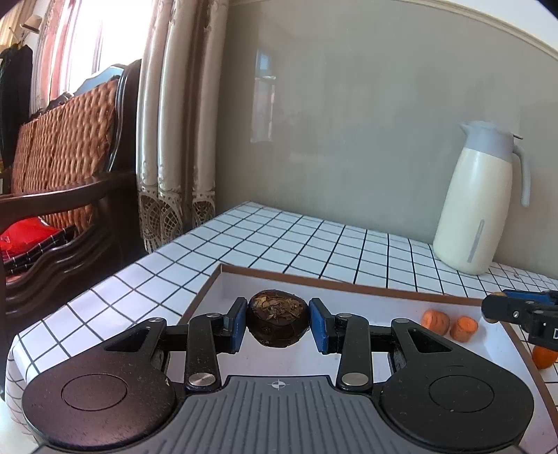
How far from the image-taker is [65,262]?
19.27 inches

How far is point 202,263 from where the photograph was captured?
356mm

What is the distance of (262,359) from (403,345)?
16.6cm

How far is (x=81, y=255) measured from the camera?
0.530m

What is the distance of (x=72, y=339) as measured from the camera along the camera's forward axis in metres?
0.188

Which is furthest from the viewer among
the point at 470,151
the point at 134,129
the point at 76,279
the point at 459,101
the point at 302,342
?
the point at 134,129

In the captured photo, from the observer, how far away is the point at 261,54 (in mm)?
505

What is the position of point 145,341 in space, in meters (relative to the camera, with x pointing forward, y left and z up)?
(0.075, 0.045, -0.034)

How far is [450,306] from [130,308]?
359 mm

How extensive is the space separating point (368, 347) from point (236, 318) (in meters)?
0.061

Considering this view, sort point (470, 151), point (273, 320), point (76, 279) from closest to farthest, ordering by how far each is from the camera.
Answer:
1. point (273, 320)
2. point (470, 151)
3. point (76, 279)

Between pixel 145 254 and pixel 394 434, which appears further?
pixel 145 254

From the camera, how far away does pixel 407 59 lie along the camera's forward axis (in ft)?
1.302

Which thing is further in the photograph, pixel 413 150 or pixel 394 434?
pixel 413 150

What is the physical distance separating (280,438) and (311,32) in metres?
0.655

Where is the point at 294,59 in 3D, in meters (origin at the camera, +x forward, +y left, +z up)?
(0.485, -0.035, 0.409)

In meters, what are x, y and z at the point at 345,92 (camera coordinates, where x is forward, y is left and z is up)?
(0.476, -0.141, 0.316)

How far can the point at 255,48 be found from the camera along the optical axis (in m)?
0.504

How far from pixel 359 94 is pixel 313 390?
1.836 feet

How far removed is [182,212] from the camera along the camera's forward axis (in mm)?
598

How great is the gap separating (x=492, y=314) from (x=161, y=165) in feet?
2.019

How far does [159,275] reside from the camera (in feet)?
1.036

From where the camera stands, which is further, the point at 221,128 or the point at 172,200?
the point at 221,128
